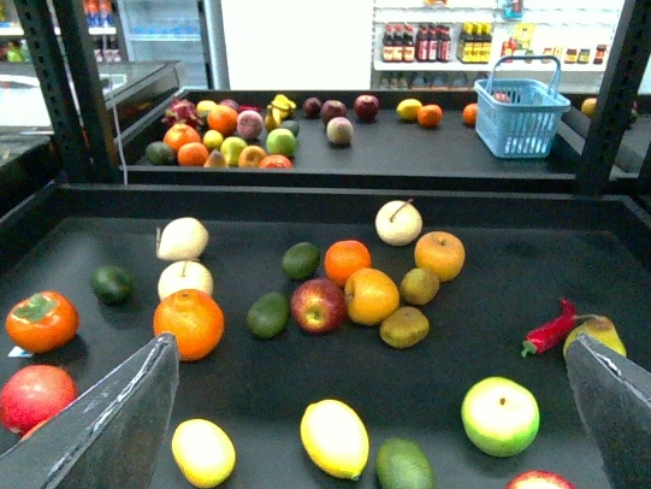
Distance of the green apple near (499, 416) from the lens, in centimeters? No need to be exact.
Roughly 52 centimeters from the viewpoint.
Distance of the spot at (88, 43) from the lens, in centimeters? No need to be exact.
Roughly 95 centimeters from the viewpoint.
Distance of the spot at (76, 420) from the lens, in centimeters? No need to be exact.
Roughly 7 centimeters from the viewpoint.
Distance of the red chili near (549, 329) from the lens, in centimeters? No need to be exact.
Roughly 69 centimeters from the viewpoint.
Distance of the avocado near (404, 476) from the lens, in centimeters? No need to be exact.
Roughly 48 centimeters from the viewpoint.
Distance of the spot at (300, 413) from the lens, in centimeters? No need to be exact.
Roughly 60 centimeters from the viewpoint.
